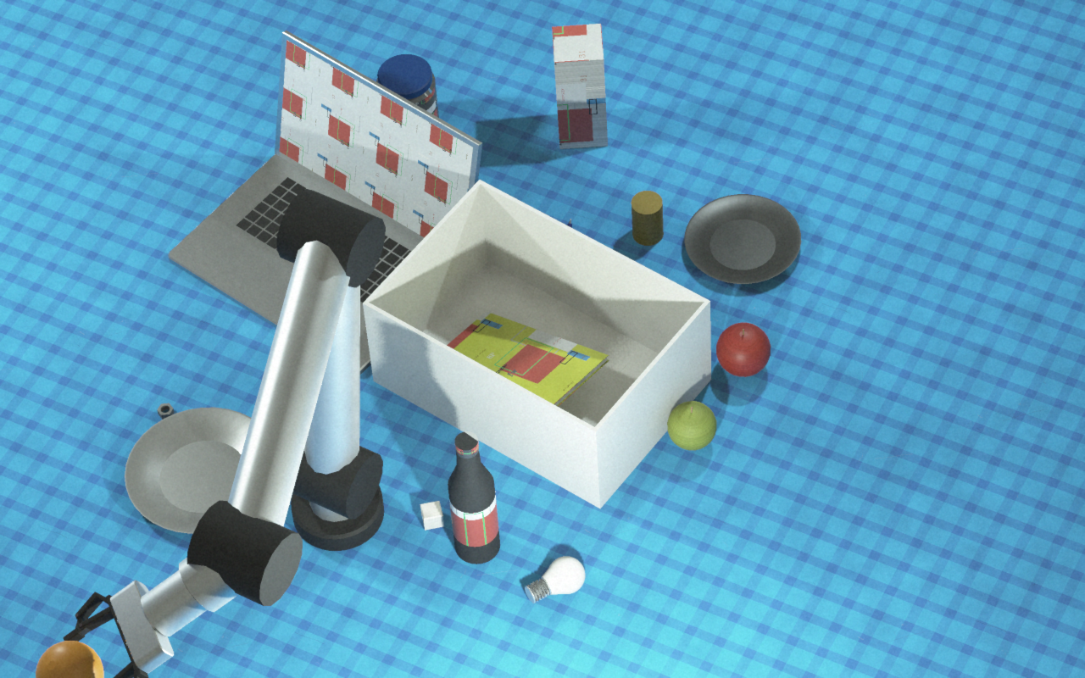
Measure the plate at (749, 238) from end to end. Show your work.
True size ≈ 16.2 cm
Edge pixels: (684, 238), (800, 238)
Size in the image = 800 - 684 = 116 px
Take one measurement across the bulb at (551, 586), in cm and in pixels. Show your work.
True size ≈ 7.3 cm
Edge pixels: (537, 600), (579, 563)
Size in the image = sqrt((579 - 537)^2 + (600 - 563)^2) = 56 px
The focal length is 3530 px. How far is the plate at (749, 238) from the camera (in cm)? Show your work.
Distance from the camera = focal length * true size / size in the image = 3530 * 16.2 / 116 = 493.0 cm
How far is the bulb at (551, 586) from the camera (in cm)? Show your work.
Distance from the camera = focal length * true size / size in the image = 3530 * 7.3 / 56 = 460.2 cm
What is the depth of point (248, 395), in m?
4.813
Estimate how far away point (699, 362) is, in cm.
472.8
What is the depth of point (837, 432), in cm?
472.8
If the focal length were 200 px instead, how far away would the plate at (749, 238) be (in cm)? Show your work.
Distance from the camera = focal length * true size / size in the image = 200 * 16.2 / 116 = 27.9 cm
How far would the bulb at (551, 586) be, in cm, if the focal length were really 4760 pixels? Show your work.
Distance from the camera = focal length * true size / size in the image = 4760 * 7.3 / 56 = 620.5 cm
